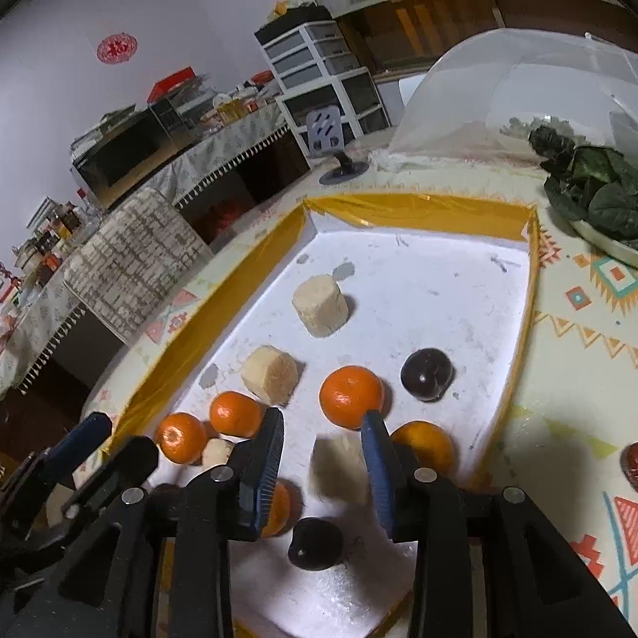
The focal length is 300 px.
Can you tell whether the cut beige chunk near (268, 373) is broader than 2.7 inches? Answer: No
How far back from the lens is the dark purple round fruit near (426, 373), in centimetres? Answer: 14.8 centimetres
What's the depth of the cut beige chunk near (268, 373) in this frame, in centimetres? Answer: 18.2 centimetres
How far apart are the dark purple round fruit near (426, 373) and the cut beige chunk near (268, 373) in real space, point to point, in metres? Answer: 0.093 metres
